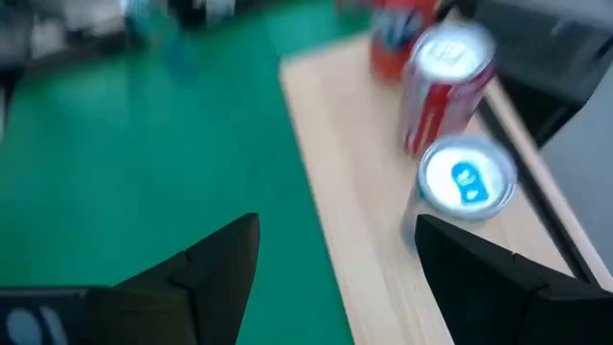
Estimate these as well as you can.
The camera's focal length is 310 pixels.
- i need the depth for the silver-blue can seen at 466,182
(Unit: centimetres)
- about 18.5 centimetres
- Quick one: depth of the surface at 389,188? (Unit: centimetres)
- about 32.6 centimetres
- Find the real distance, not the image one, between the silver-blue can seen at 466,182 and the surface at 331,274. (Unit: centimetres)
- about 20.6 centimetres
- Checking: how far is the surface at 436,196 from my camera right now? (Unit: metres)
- about 0.185 metres
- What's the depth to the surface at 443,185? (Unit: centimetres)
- about 18.7 centimetres
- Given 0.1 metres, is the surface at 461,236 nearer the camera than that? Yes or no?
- yes
